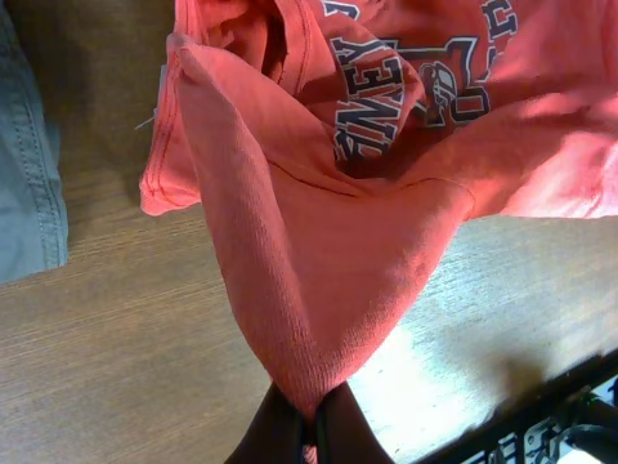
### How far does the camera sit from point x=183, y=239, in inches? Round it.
I'd estimate 12 in.

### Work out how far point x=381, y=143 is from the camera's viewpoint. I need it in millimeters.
Roughly 315 mm.

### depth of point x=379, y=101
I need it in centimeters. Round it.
31 cm from the camera.

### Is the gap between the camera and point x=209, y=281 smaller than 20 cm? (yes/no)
No

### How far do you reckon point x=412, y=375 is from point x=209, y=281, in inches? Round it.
That's roughly 9 in.

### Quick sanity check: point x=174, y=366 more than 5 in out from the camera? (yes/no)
Yes

